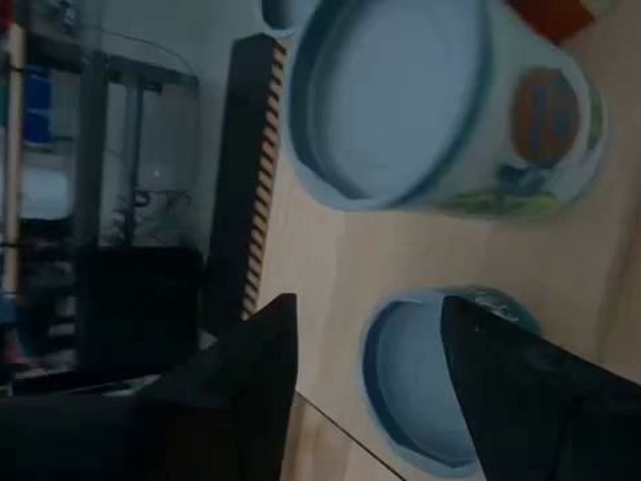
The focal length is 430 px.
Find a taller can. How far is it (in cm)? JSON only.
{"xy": [429, 108], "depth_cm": 9.1}
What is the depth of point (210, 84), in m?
2.19
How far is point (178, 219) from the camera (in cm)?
246.1
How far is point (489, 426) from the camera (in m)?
0.08
